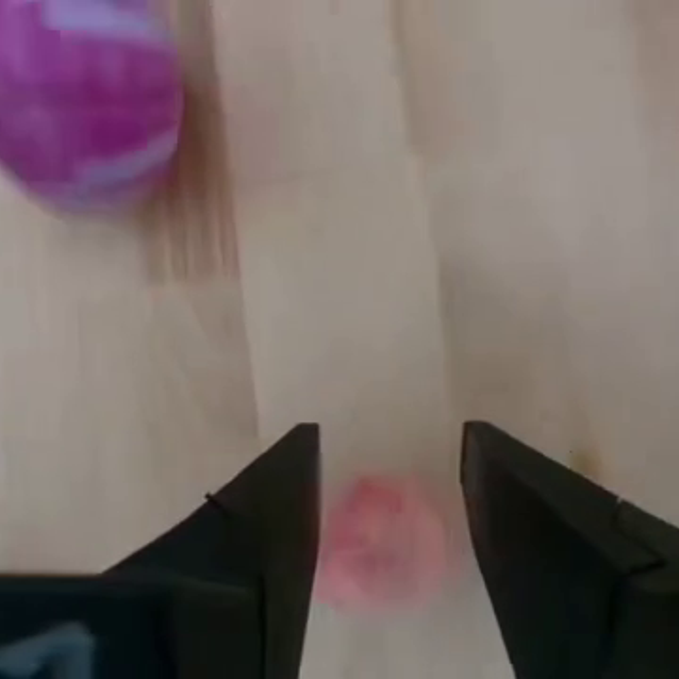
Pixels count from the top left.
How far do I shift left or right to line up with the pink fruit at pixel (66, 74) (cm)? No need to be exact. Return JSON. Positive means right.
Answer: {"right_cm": -6}
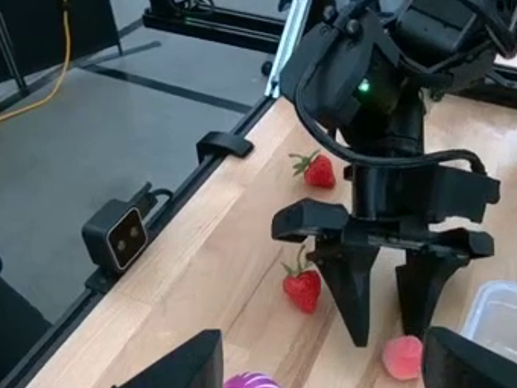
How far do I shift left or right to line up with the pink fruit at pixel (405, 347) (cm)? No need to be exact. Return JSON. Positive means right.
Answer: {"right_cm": 9}
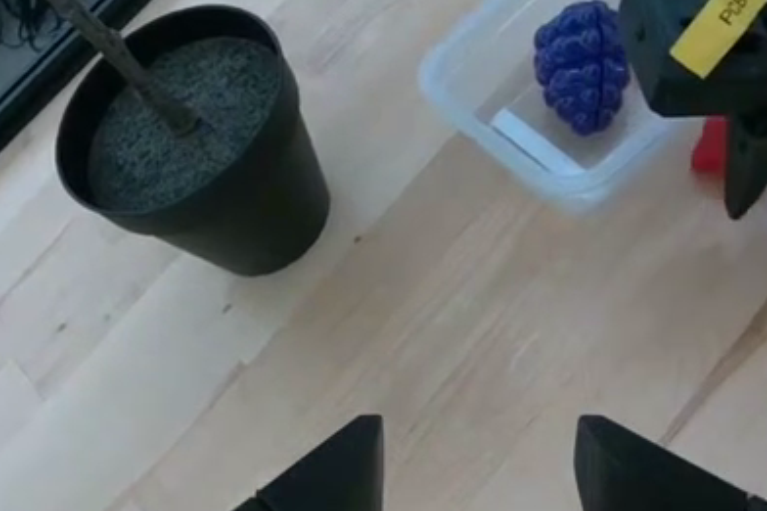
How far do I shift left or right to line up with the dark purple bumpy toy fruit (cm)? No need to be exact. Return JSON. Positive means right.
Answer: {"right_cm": 6}
